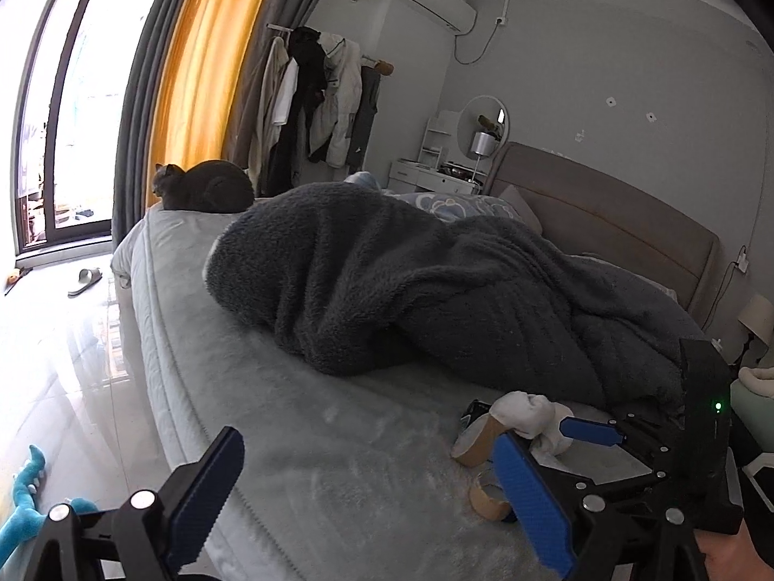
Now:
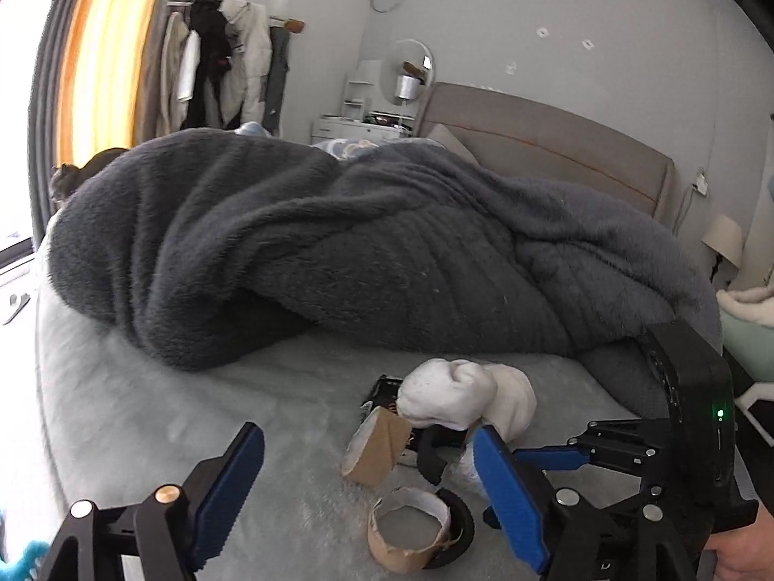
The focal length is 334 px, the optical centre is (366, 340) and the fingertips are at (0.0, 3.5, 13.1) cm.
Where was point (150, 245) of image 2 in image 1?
[324, 274]
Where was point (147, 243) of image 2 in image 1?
[322, 272]
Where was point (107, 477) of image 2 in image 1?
[274, 441]
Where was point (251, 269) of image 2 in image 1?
[407, 311]
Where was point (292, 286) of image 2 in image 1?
[432, 328]
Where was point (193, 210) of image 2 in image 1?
[363, 256]
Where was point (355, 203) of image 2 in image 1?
[473, 273]
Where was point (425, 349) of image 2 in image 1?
[503, 387]
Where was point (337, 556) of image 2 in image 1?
[452, 506]
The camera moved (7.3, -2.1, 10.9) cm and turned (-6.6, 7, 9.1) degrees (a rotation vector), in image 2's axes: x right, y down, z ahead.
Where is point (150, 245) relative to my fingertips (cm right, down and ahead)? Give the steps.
Match in image 1: (324, 274)
Lens distortion: too large to triangulate
Depth by eye ≈ 21.2 cm
Right of the camera ≈ -16.8 cm
Down from the camera ≈ -7.4 cm
From the fingertips = (right, down, depth) - fingertips = (-16.8, -7.4, 21.2) - (0.0, 3.5, 13.1) = (-16.8, -10.9, 8.1) cm
Is that point where the fingertips would close? no
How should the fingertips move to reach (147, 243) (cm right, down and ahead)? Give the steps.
Match in image 1: (322, 272)
Lens distortion: too large to triangulate
Depth by eye ≈ 21.2 cm
Right of the camera ≈ -17.2 cm
Down from the camera ≈ -7.6 cm
From the fingertips = (right, down, depth) - fingertips = (-17.2, -7.6, 21.2) - (0.0, 3.5, 13.1) = (-17.2, -11.1, 8.1) cm
Is that point where the fingertips would close? no
